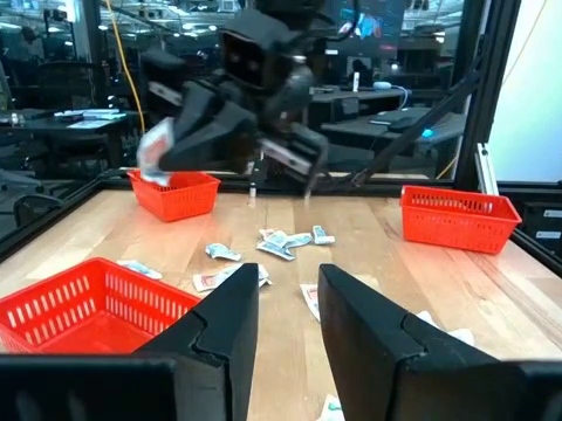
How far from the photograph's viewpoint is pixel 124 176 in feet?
2.55

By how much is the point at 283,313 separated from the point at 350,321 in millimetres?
323

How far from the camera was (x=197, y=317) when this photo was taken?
0.07 m

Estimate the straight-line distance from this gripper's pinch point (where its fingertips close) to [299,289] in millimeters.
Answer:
335

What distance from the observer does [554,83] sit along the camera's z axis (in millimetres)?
733

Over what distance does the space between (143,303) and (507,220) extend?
1.494 feet

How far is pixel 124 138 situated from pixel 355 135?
158.6cm

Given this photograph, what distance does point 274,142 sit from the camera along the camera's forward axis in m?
0.33

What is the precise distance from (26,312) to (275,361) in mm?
220

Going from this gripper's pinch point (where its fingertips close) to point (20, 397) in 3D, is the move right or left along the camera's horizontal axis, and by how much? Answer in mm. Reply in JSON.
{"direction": "left", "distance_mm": 27}

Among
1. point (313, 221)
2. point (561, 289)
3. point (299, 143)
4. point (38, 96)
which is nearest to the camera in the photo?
point (299, 143)

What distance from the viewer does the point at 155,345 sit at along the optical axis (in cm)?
5.9

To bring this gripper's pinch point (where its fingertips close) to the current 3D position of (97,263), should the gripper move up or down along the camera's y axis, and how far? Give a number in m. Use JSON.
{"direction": "down", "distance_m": 0.032}

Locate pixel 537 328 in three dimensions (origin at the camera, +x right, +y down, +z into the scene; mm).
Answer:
(255, 117, 391)

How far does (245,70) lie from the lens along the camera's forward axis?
32.4 cm

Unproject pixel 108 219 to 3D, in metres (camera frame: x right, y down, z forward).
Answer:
(-0.286, 0.014, 0.608)

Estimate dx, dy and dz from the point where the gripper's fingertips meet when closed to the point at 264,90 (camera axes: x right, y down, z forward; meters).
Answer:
(-0.018, -0.123, 0.214)

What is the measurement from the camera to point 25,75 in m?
3.33

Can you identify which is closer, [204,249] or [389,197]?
[204,249]

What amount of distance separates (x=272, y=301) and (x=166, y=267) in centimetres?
14.9

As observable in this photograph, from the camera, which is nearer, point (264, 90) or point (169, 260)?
point (264, 90)

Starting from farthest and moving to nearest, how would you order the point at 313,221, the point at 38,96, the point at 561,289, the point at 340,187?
the point at 38,96 → the point at 340,187 → the point at 313,221 → the point at 561,289

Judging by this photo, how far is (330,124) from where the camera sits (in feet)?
3.97

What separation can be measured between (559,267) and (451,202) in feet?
0.52

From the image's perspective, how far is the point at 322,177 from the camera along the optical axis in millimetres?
803

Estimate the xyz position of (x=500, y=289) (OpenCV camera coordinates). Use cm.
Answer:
(25.7, 9.3, 45.9)
